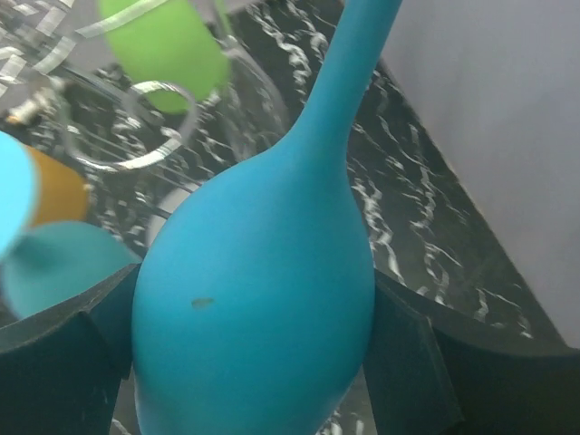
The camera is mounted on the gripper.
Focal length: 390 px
Q1. Who's farther from the camera here, the spot at (x=75, y=323) or the spot at (x=430, y=45)?
A1. the spot at (x=430, y=45)

Q2. How far is the spot at (x=500, y=171) from me, looking through this camera in cm?
A2. 40.1 cm

Q3. How much is the distance from the spot at (x=430, y=45) to the spot at (x=455, y=91) in cm?
A3. 5.7 cm

Q4. From the camera's point of view, which is nearer: the spot at (x=455, y=91) or the spot at (x=480, y=410)?
A4. the spot at (x=480, y=410)

Q5. Is the spot at (x=328, y=404) less than 6.9 cm from the camera? Write 1 for yes and 0 for no.
A5. 0

